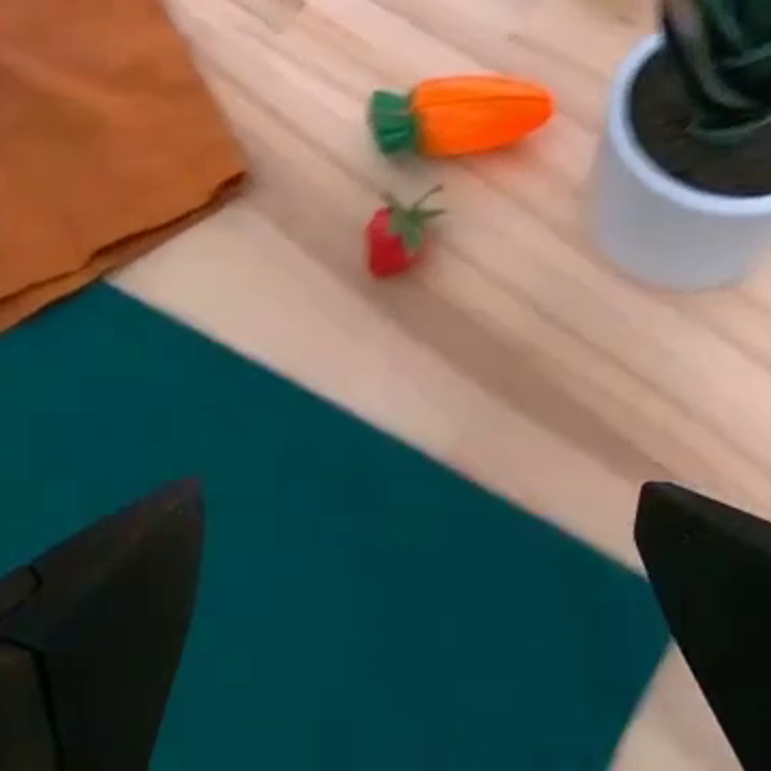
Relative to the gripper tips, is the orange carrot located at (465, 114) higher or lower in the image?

Higher.

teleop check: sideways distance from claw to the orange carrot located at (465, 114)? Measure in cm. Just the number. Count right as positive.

+4.7

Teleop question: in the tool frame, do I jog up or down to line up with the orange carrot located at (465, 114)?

up

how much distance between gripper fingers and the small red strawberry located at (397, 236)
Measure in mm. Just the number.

244

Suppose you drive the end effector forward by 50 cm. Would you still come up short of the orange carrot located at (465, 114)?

Nope.

